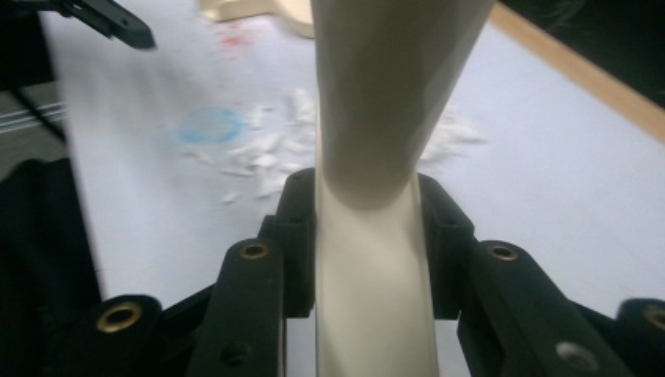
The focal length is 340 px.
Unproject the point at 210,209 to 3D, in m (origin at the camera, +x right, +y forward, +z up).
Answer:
(-0.088, 0.249, -0.016)

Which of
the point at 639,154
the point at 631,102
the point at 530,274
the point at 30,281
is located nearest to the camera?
the point at 530,274

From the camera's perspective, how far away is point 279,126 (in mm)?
303

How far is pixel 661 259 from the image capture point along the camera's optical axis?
10.32 inches

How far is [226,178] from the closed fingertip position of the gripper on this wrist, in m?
0.18

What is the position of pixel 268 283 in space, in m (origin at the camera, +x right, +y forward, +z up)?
(-0.012, 0.063, -0.018)

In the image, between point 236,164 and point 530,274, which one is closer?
point 530,274

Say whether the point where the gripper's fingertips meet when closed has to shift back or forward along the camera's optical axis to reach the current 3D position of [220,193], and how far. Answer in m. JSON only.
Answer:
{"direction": "forward", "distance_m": 0.145}

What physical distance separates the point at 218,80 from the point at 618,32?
5.773 ft

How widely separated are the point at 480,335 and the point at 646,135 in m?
0.41

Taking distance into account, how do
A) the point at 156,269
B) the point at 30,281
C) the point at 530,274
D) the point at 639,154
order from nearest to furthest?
the point at 530,274 → the point at 156,269 → the point at 30,281 → the point at 639,154

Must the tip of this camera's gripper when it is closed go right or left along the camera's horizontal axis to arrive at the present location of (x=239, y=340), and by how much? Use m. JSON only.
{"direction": "left", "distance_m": 0.023}

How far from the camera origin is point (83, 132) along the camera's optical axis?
28.0cm

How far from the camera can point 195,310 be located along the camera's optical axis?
2.68 inches

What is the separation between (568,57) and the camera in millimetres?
451

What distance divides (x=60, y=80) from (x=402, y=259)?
1.225 ft

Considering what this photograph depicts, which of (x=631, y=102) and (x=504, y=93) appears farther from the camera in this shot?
(x=631, y=102)

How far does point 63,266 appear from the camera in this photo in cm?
25.4

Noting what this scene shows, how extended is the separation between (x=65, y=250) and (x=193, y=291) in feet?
0.43

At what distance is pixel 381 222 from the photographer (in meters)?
0.09

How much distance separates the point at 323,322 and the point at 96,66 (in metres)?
0.37

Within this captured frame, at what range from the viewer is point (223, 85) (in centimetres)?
33.0

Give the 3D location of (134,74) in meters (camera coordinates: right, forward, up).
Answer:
(-0.191, 0.327, 0.109)

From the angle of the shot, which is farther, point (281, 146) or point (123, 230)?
point (281, 146)

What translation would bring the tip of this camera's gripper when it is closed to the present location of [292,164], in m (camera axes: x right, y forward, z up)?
(-0.041, 0.166, 0.026)

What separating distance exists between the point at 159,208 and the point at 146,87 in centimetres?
14.0

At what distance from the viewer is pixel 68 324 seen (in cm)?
23.2
